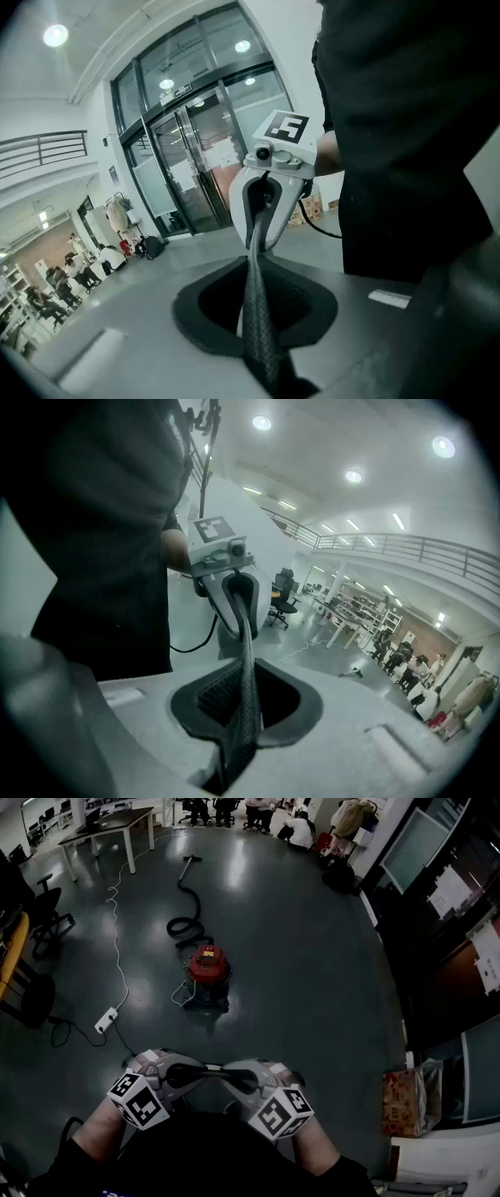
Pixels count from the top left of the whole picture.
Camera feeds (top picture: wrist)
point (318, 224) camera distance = 1.59 metres
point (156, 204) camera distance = 2.43 metres
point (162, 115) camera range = 1.75 metres
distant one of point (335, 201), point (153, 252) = point (153, 252)
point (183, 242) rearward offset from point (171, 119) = 0.58 metres
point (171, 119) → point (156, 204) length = 1.71 metres
